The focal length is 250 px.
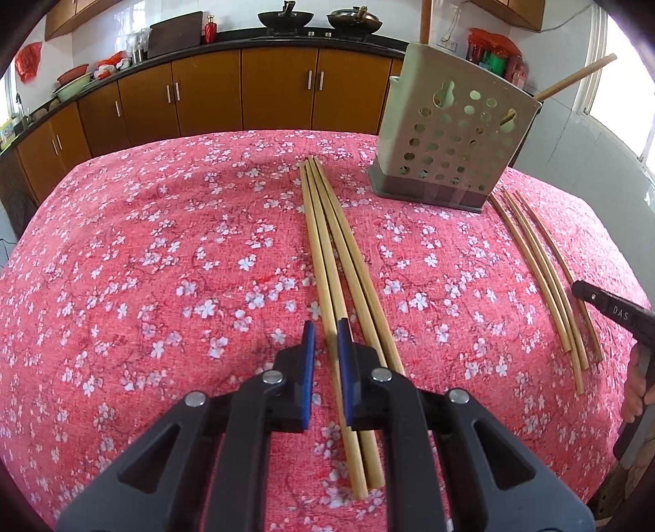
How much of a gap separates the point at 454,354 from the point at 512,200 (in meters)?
0.254

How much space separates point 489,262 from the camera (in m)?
0.180

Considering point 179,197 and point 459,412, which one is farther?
point 179,197

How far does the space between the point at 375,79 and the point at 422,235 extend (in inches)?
48.96

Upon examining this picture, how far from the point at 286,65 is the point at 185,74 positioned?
1.709 ft

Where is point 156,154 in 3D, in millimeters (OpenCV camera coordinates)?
(-211, -140, 239)

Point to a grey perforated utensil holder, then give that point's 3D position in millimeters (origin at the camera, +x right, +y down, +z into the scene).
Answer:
[455, 135], at (104, -107, 164)

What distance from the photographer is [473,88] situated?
126mm

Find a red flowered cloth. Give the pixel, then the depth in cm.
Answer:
[143,245], 15.2 cm

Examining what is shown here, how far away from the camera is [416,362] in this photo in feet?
0.410

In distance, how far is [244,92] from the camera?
991 mm

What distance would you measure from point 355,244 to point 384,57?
50.60 inches

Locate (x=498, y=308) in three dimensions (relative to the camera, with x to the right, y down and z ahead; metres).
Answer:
(0.126, 0.030, 0.151)

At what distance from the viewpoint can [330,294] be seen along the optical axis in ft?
0.474

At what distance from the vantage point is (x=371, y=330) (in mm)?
130

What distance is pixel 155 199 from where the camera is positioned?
18.6 centimetres

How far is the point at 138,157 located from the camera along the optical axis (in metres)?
0.235

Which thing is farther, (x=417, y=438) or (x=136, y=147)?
(x=136, y=147)

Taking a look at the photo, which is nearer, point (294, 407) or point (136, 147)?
point (294, 407)
